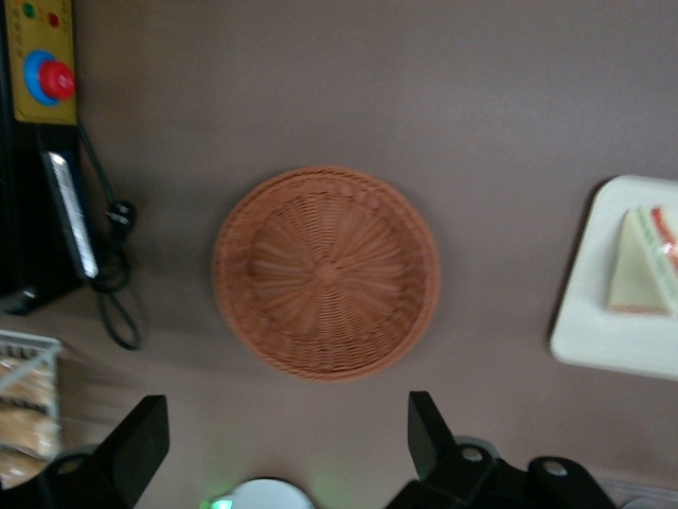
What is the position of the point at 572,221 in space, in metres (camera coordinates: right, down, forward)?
(0.308, -0.052, 0.547)

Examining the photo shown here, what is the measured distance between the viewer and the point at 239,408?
0.66 m

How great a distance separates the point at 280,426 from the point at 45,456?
0.38 meters

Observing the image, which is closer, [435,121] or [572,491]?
[572,491]

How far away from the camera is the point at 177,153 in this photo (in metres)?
0.55

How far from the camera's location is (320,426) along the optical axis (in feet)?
2.16

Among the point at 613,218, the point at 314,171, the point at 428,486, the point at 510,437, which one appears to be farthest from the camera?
the point at 510,437

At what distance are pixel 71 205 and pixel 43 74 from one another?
0.15m

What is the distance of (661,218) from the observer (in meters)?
0.54

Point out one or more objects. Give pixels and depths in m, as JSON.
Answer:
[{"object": "red button", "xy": [47, 75], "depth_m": 0.474}, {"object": "reddish-brown wicker basket", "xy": [325, 271], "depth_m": 0.572}, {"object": "cream tray", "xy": [614, 344], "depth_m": 0.589}, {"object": "sandwich", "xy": [640, 275], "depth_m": 0.558}]

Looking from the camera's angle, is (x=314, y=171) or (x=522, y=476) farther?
(x=314, y=171)

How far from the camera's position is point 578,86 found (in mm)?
502

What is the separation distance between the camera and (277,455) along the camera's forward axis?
0.68 metres

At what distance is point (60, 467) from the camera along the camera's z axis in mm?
98

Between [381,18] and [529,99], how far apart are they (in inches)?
8.15

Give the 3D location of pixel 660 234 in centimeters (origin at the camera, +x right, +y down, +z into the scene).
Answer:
(42.3, -3.3, 54.2)

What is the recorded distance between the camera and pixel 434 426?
12.0cm

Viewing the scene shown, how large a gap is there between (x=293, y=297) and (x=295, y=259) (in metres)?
0.06
